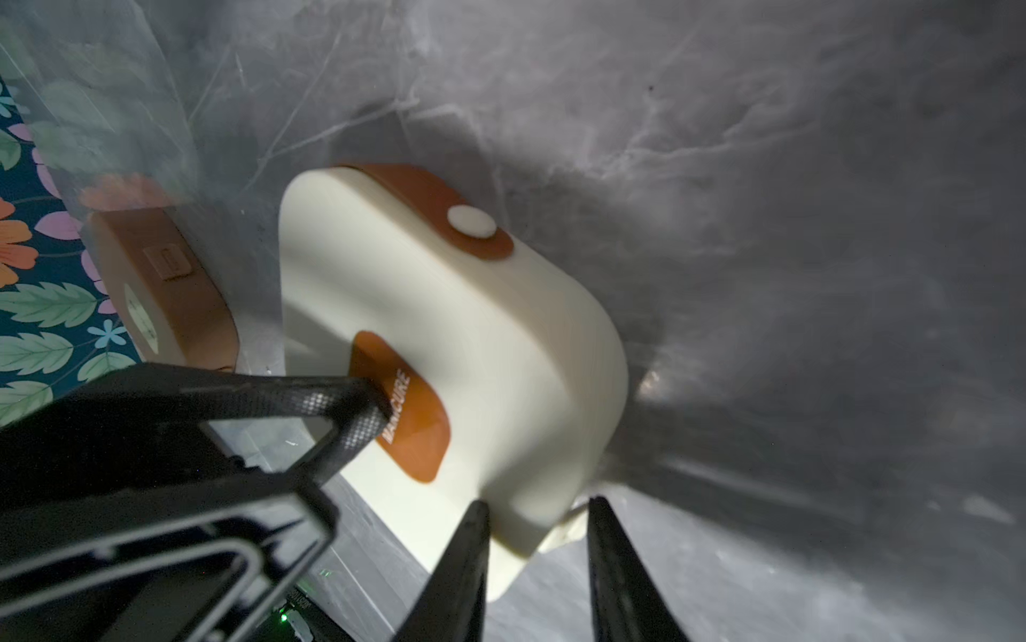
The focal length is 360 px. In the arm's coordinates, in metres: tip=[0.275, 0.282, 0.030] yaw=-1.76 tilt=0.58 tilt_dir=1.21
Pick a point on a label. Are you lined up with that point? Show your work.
Label: at (414, 437)
Going straight down, the gripper lands at: (523, 521)
Error right in the picture ≈ -0.031 m
Error up in the picture ≈ 0.015 m
Picture right, in the arm's axes = (cos(yaw), sin(yaw)) = (cos(-1.76), sin(-1.76)) = (-0.188, -0.982)
Picture up, in the arm's axes = (-sin(yaw), cos(yaw)) = (0.982, -0.188)
Move = error right × picture right + error up × picture up = -0.031 × (-0.188, -0.982) + 0.015 × (0.982, -0.188) = (0.021, 0.028) m
Target = tip + move = (0.275, 0.282) + (0.021, 0.028) = (0.296, 0.310) m
Distance to move = √(0.021² + 0.028²) = 0.035 m
Lined up (within 0.02 m)? 0.035 ≥ 0.02, so no
